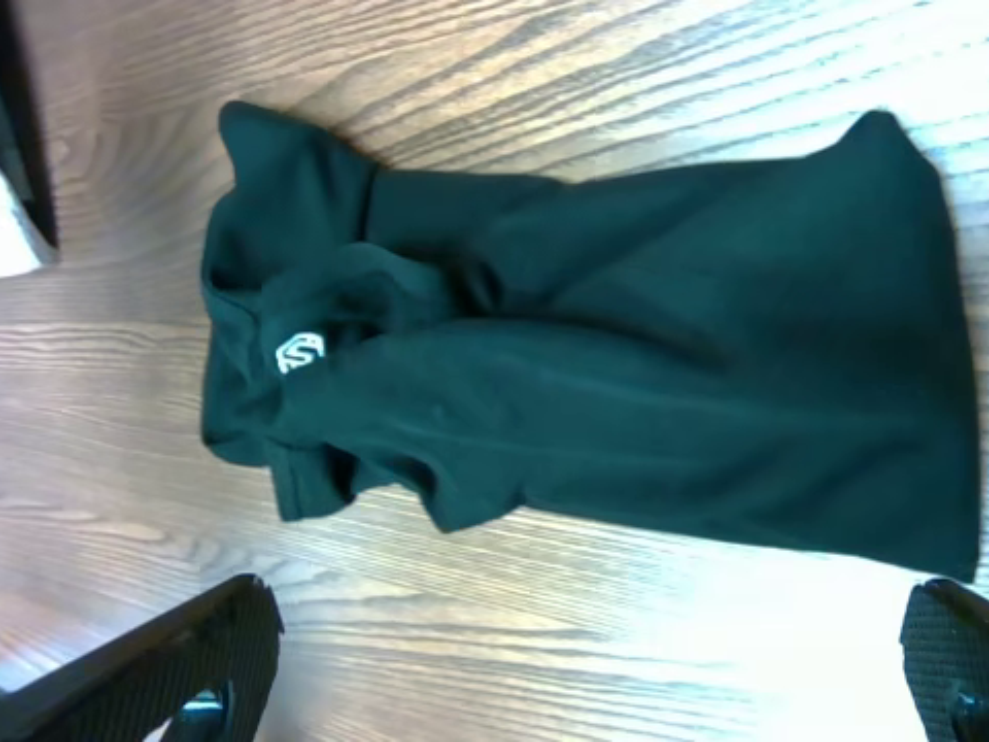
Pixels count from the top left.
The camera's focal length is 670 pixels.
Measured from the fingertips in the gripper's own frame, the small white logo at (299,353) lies 12 cm to the left, 4 cm down and 18 cm forward.
